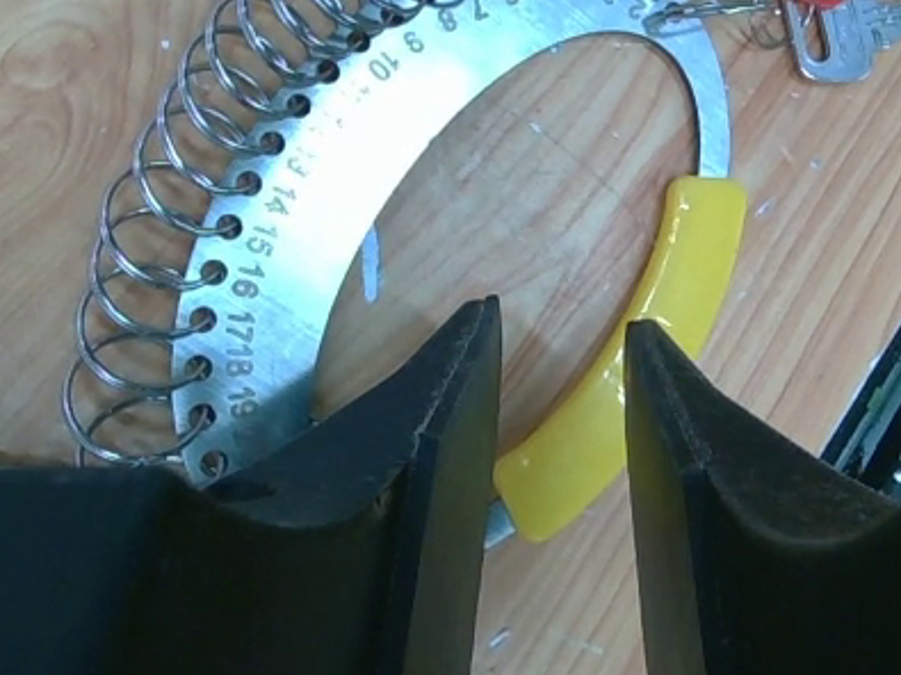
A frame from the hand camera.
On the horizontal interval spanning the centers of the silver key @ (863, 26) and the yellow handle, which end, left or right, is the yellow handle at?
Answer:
Left
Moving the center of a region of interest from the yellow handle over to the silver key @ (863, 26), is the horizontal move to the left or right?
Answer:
Right
